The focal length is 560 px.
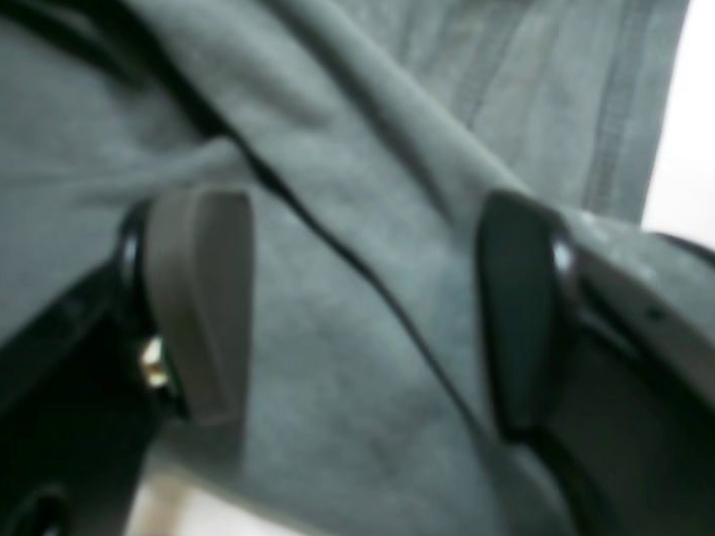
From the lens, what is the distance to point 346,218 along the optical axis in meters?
0.127

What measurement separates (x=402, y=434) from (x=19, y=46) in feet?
0.437

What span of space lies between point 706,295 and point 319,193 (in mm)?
93

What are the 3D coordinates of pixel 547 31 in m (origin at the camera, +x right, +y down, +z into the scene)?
(0.048, -0.059, 0.139)

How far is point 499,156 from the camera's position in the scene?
13.3 cm

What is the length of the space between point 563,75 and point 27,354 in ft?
0.420

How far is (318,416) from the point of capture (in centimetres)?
12.3

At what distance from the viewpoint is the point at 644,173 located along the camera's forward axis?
0.457 ft

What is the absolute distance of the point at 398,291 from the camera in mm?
123

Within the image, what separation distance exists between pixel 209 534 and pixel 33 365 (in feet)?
0.298

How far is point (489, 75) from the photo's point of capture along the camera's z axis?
0.448ft

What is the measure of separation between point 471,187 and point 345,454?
6.5 cm

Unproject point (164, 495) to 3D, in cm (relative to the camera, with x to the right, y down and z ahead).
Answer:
(-4.9, 5.8, 14.1)

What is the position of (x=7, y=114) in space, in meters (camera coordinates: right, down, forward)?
(-0.086, -0.038, 0.138)

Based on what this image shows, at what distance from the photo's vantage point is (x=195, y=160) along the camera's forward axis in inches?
5.21

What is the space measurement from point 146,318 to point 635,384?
0.070 metres

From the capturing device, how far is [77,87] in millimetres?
138

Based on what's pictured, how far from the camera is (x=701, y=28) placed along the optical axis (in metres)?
0.152
